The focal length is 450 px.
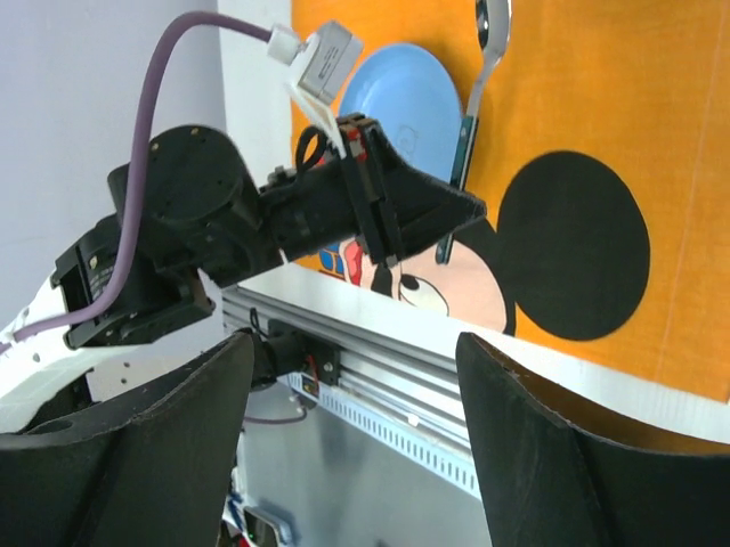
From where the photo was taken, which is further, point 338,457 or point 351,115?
point 338,457

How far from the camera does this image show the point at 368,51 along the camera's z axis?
0.527 meters

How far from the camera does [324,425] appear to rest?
72.8cm

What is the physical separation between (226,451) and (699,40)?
1.243 feet

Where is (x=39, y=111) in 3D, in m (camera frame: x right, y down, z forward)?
(-0.524, -0.268, 0.711)

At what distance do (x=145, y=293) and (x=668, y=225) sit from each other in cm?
36.6

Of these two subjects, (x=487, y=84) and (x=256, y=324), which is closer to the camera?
(x=487, y=84)

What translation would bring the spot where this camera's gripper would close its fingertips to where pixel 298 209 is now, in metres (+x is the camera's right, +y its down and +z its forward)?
(-0.038, -0.063, 0.132)

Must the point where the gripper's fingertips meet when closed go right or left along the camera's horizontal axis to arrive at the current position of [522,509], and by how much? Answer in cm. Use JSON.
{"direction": "right", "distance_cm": 3.5}

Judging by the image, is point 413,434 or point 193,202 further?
point 413,434

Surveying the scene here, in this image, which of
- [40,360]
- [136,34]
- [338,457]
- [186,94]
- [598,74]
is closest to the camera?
[40,360]

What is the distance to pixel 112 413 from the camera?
8.1 cm

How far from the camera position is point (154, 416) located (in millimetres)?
78

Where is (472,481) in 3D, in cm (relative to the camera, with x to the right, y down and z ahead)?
(12.4, 23.5, 51.0)

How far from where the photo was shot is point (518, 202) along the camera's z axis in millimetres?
416

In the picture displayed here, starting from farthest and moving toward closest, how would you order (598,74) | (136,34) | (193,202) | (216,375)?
(136,34) → (598,74) → (193,202) → (216,375)

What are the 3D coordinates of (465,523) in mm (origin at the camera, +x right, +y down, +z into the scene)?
(121, 294, 528)

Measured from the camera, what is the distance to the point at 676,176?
32.0 cm

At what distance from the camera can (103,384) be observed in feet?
1.525

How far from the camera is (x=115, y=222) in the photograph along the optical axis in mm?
278

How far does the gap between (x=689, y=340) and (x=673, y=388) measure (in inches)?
1.59

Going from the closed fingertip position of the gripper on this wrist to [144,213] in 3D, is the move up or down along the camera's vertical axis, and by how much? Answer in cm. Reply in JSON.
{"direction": "up", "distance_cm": 5.2}

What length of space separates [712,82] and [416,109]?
262mm

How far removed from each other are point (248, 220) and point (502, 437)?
187mm

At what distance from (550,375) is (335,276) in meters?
0.327

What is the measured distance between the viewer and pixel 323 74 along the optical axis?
0.262 metres

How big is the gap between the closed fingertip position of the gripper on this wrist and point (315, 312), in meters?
0.562
